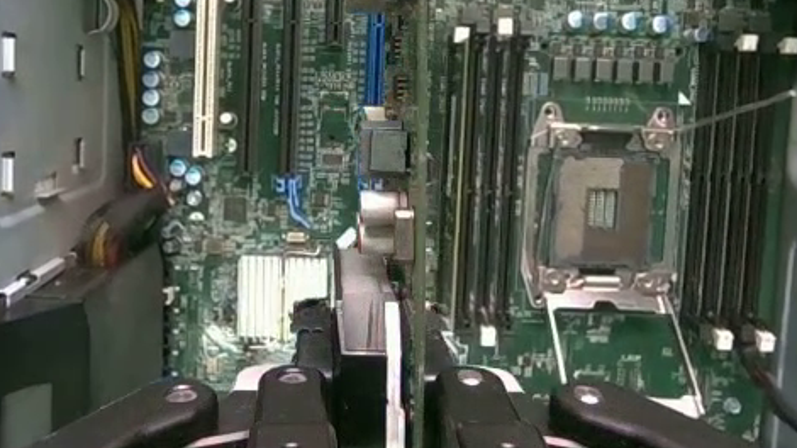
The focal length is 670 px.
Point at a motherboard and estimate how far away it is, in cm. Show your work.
Location: (607, 39)
Opposite edges: (143, 100), (781, 158)
Apparent span = sqrt((781 - 143)^2 + (158 - 100)^2) = 641 px
Real span: about 31.7 cm
Depth = focal length * real span / apparent span = 670 * 31.7 / 641 = 33.1 cm
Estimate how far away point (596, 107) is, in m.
0.329
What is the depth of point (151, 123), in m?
0.324
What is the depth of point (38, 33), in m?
0.234
